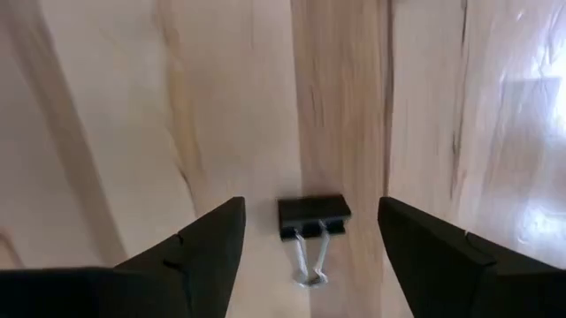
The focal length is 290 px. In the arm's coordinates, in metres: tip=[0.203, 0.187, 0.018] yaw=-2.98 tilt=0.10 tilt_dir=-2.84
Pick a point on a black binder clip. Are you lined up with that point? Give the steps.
Black binder clip: pixel (315, 215)
Going straight down, the gripper lands at: (304, 178)
Offset right in the image: about 0.004 m
Offset up in the image: about -0.016 m
Image right, in the arm's axes = (cos(yaw), sin(yaw)) = (cos(-2.98), sin(-2.98)) = (-0.987, -0.161)
Image up, in the arm's axes = (-sin(yaw), cos(yaw)) = (0.161, -0.987)
Move = offset right * image right + offset up * image up = 0.004 * (-0.987, -0.161) + (-0.016) * (0.161, -0.987) = (-0.007, 0.015) m
New position = tip + move = (0.203, 0.187) + (-0.007, 0.015) = (0.196, 0.202) m
Distance to move = sqrt((-0.007)^2 + 0.015^2) = 0.017 m
Lined up (within 0.02 m)? 0.017 < 0.02, so yes
